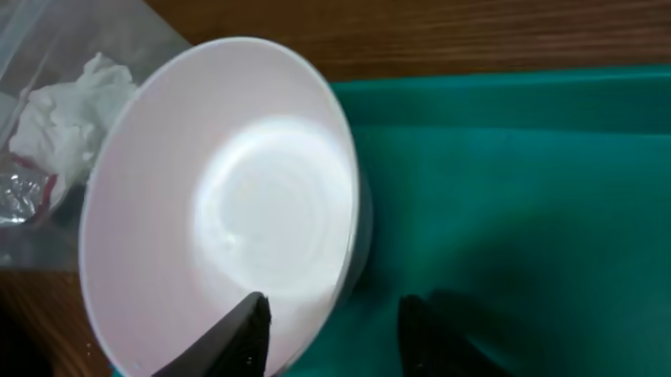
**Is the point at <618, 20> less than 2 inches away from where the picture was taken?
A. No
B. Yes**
A

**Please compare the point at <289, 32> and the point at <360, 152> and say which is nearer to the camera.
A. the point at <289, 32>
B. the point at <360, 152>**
B

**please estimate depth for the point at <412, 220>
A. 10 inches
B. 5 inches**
B

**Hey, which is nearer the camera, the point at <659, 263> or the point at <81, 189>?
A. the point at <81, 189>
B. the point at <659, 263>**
B

